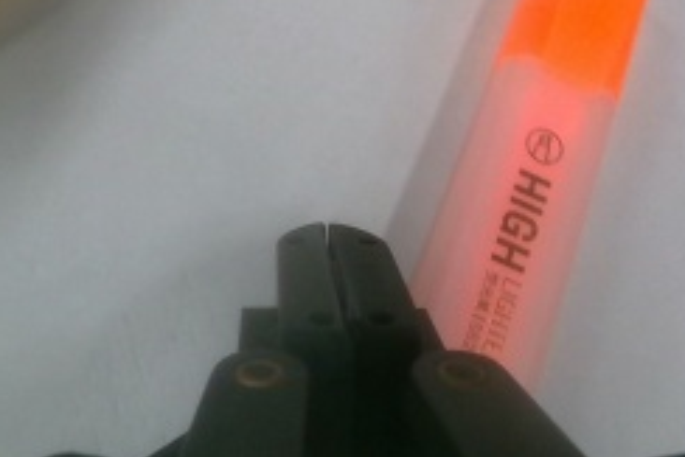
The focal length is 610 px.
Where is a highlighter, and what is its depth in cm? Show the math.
Position in the image: (501, 248)
Edges: (473, 128), (598, 162)
Size in the image = sqrt((598 - 473)^2 + (162 - 128)^2) = 130 px
True size: about 2.4 cm
Distance from the camera = focal length * true size / size in the image = 610 * 2.4 / 130 = 11.3 cm
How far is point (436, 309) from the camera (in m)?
0.095
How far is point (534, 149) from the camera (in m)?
0.112
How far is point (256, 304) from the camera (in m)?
0.113
